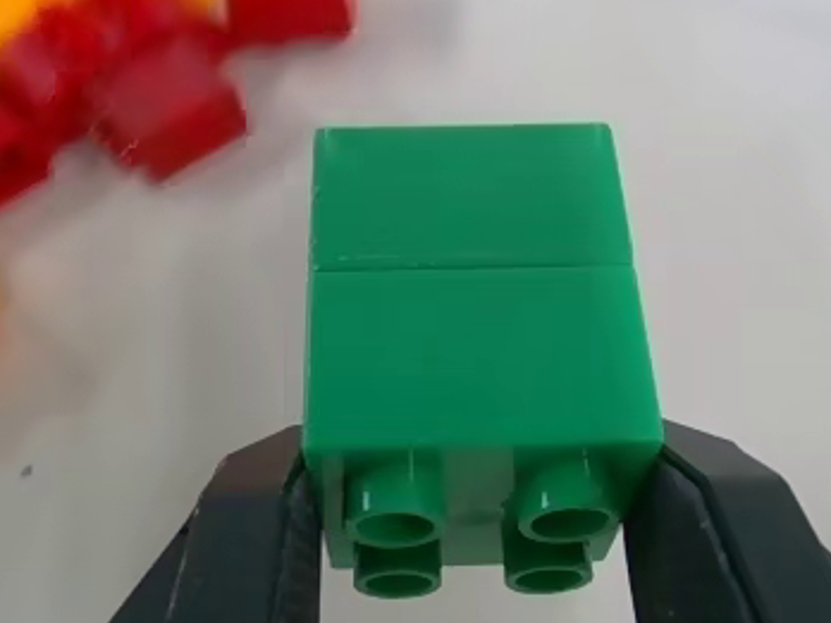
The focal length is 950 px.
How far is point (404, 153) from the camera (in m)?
0.101
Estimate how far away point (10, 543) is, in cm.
17.2
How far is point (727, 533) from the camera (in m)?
0.072
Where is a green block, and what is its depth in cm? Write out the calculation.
Pixel: (407, 196)
Edge pixels: (314, 201), (620, 193)
Apparent span = sqrt((620 - 314)**2 + (201 - 193)**2) = 306 px
Actual span ~ 3.2 cm
Distance = focal length * actual span / apparent span = 950 * 3.2 / 306 = 9.9 cm
